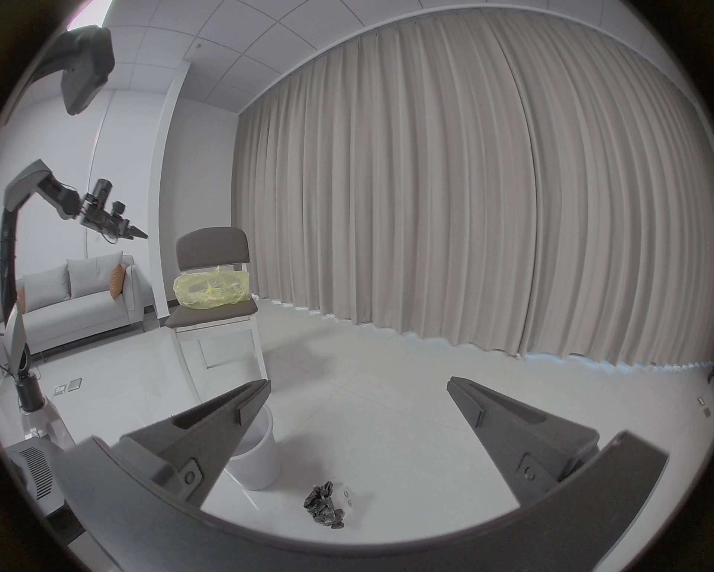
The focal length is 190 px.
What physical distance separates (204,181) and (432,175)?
114.85 inches

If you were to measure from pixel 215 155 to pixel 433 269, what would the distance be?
327.7 centimetres

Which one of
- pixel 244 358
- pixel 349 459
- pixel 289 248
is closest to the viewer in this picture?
pixel 349 459

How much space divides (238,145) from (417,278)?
3.25m

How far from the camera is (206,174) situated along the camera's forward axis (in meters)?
2.08

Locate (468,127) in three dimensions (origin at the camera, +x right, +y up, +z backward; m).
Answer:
(0.694, 0.980, -0.877)

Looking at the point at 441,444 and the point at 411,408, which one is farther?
the point at 411,408

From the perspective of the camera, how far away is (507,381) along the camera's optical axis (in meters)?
0.78

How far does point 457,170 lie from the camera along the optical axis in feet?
3.29

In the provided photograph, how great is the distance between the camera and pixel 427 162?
3.564 feet

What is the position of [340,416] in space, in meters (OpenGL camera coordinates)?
(-0.065, -0.534, -0.710)

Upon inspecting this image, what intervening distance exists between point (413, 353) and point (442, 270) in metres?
0.56

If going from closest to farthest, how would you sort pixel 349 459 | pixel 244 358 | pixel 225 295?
pixel 349 459 → pixel 225 295 → pixel 244 358

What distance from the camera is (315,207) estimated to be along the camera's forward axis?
1703 mm

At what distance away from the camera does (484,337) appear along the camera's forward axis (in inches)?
42.58

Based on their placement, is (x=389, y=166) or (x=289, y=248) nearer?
(x=389, y=166)

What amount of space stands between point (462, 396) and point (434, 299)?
1.25 m

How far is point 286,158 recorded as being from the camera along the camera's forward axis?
182.1 centimetres

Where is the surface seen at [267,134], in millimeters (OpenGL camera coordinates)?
(-1115, 1904, -1928)

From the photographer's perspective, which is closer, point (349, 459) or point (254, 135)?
point (349, 459)

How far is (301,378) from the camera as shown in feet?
3.10

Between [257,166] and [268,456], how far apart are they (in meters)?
2.77

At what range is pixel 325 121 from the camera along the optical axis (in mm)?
1447
